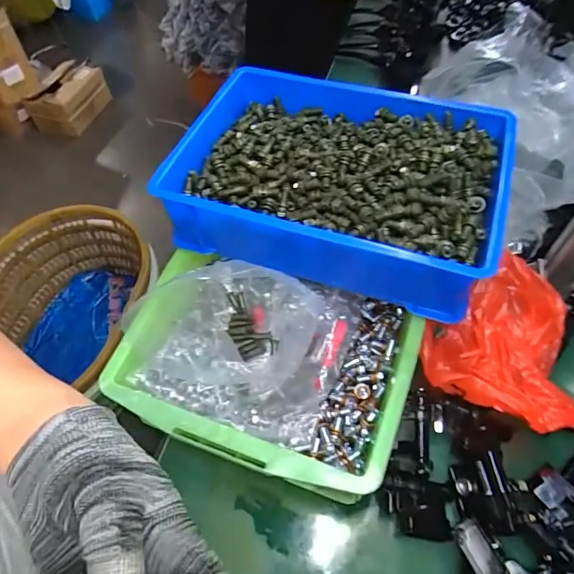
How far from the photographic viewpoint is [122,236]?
127.8 centimetres

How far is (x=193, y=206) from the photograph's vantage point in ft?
1.415

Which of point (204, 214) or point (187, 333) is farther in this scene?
point (187, 333)

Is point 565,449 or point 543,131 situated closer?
point 565,449

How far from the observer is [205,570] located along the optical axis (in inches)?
8.88

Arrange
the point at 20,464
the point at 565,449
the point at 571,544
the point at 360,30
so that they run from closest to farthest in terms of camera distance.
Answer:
1. the point at 20,464
2. the point at 571,544
3. the point at 565,449
4. the point at 360,30

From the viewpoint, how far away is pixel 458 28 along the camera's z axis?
3.136 ft

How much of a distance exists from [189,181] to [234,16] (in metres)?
1.324

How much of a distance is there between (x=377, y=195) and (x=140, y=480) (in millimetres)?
340

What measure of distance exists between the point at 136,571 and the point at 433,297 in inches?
13.43

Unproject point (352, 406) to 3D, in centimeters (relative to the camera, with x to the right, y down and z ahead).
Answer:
(7.2, 13.0, 46.0)

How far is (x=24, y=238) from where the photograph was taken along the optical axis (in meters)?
1.245

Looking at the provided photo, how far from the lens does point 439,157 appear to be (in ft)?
1.495

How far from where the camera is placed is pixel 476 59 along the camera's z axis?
0.517 m

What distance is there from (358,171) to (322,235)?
4.30 inches

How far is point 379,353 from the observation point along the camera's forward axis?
49.3cm

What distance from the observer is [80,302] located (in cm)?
140.5

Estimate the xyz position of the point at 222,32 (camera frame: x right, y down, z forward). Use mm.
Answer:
(-244, -959, 1590)

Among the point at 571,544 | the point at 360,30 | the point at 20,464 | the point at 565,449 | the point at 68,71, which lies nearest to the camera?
the point at 20,464

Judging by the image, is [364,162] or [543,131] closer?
[364,162]

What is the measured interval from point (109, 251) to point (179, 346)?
994 mm

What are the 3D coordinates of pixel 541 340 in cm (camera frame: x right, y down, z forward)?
(29.6, 6.2, 49.1)

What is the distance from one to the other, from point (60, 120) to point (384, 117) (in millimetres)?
1874
